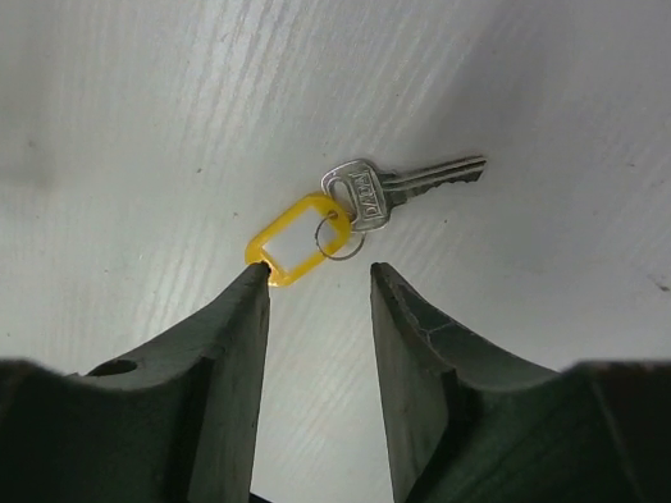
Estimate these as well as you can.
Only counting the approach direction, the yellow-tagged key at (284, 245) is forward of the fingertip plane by 1.1 inches.
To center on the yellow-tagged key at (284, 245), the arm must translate left.
